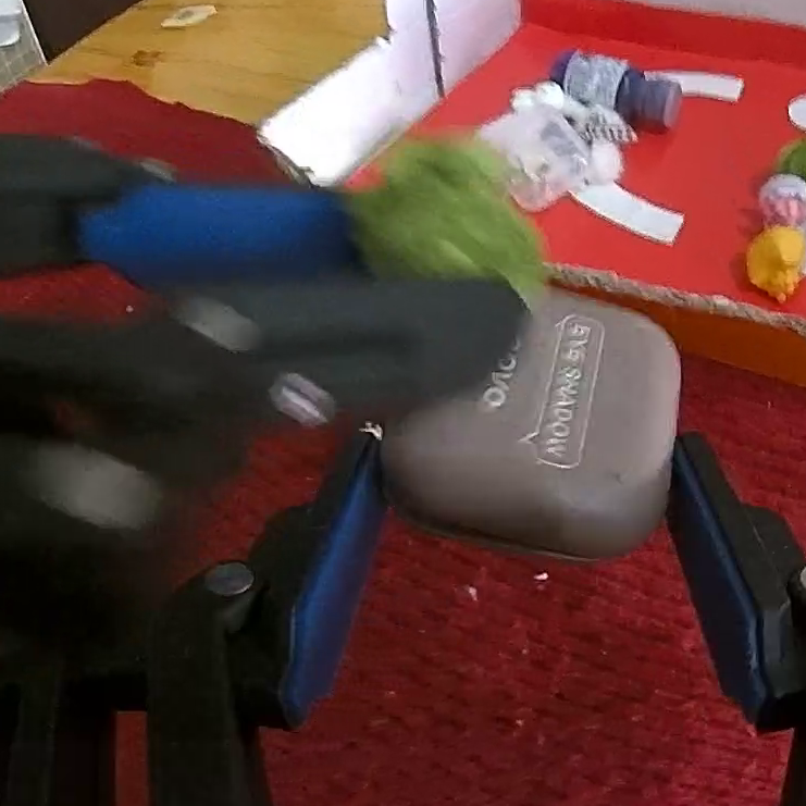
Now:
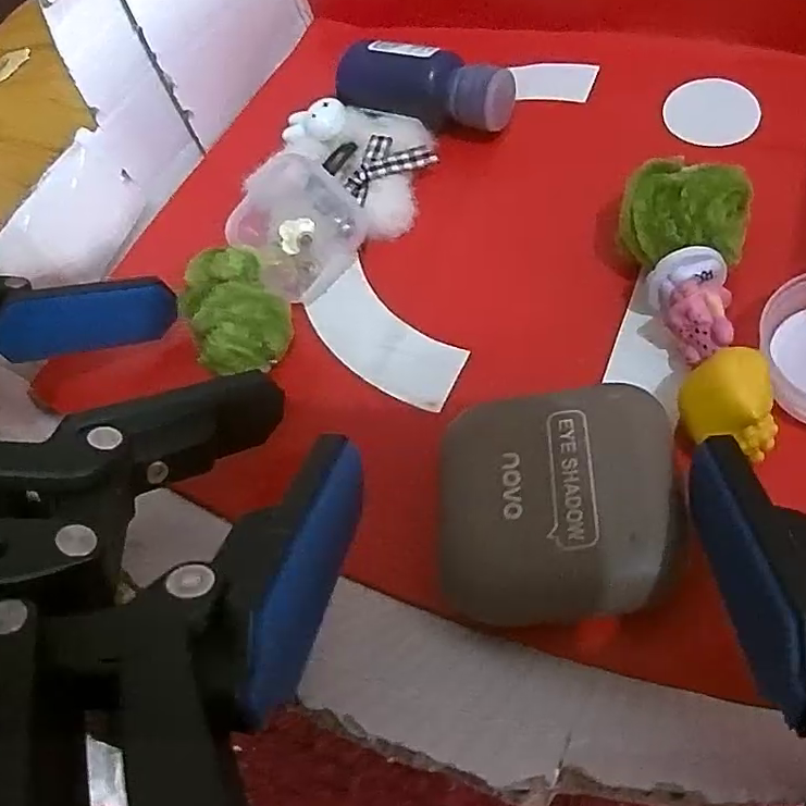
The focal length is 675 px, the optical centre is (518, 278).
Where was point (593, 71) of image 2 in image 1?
[740, 82]
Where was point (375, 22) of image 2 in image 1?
[577, 30]
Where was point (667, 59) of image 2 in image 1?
[789, 80]
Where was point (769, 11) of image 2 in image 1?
out of view
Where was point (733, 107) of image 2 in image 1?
out of view
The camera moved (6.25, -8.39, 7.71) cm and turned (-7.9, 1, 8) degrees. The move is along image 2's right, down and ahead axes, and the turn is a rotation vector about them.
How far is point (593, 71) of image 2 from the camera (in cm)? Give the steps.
In image 1: (740, 82)
Lens distortion: too large to triangulate
Estimated depth ≈ 22.8 cm
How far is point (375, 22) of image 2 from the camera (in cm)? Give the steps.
In image 1: (577, 30)
Lens distortion: too large to triangulate
Estimated depth ≈ 26.3 cm
